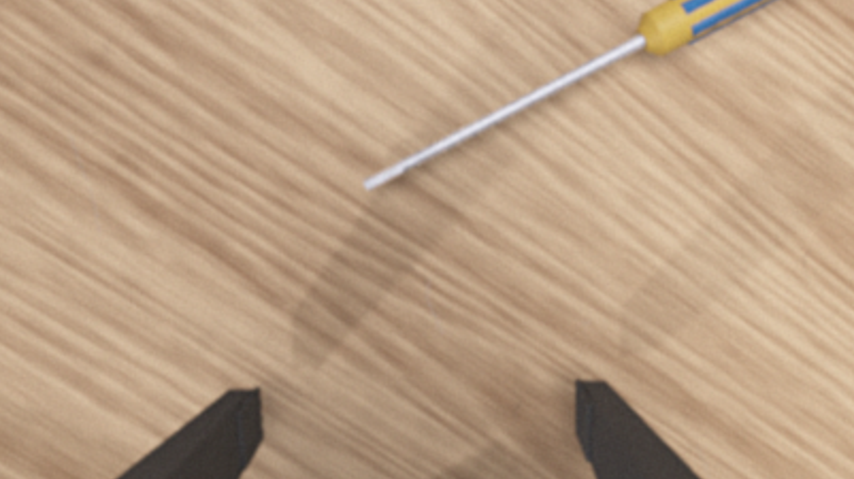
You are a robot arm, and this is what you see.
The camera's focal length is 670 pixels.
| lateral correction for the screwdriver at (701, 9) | Right by 6.7cm. |
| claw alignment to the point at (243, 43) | Left by 4.3cm; up by 9.1cm. |
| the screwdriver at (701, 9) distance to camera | 15.6cm. |
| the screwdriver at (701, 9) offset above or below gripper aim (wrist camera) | Up by 9.8cm. |
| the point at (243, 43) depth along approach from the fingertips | 1.2cm. |
